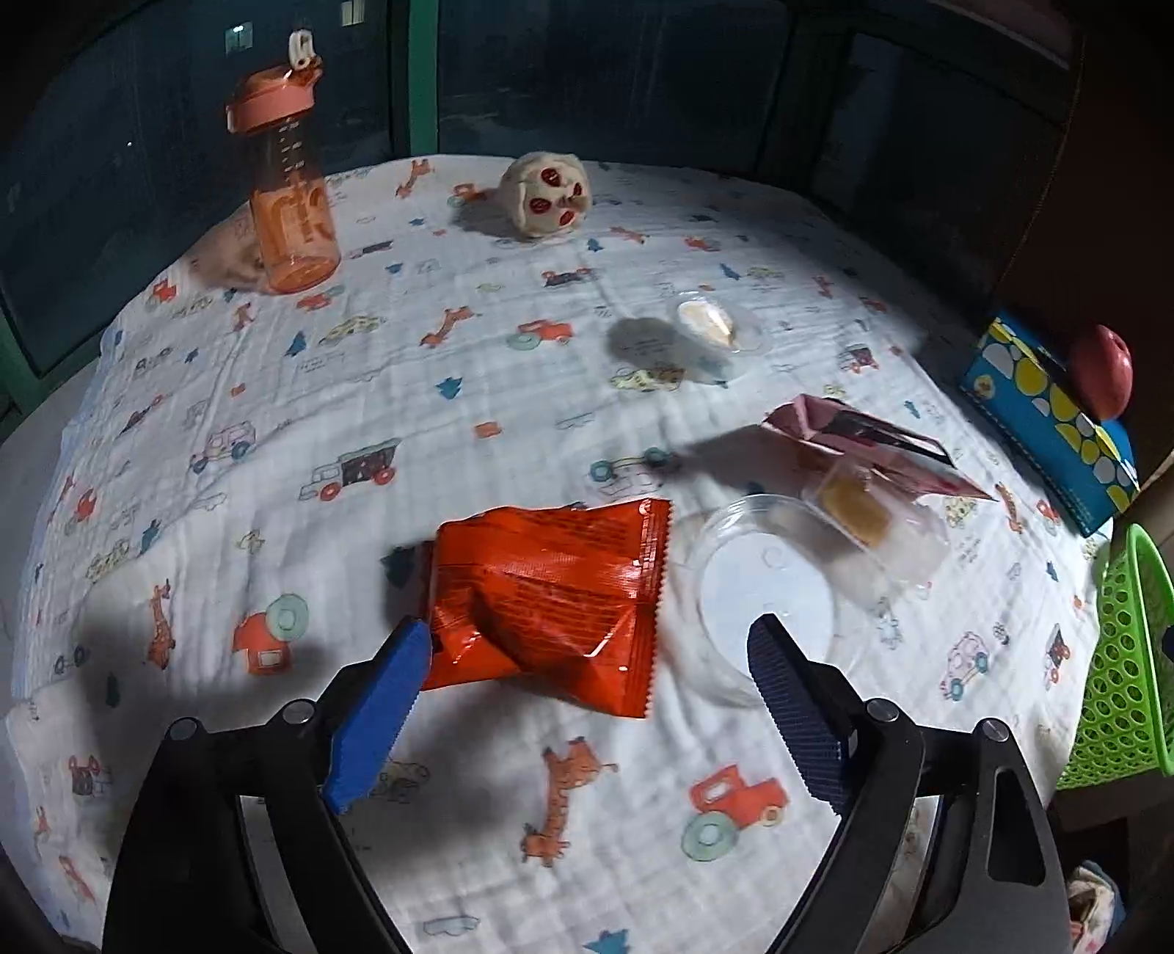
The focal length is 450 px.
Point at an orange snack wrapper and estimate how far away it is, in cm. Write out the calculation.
Pixel: (552, 594)
Opposite edges: (430, 583), (656, 609)
Apparent span = sqrt((656 - 430)^2 + (609 - 583)^2) = 227 px
Actual span ≈ 8.3 cm
Distance from the camera = focal length * actual span / apparent span = 450 * 8.3 / 227 = 16.5 cm
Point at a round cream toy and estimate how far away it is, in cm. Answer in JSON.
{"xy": [544, 194], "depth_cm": 33.1}
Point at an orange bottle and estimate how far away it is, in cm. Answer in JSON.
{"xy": [299, 246], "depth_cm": 28.4}
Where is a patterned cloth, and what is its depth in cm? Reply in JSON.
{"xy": [263, 459], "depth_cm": 20.4}
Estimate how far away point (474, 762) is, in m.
0.141
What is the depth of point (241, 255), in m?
0.323
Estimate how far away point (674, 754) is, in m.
0.148
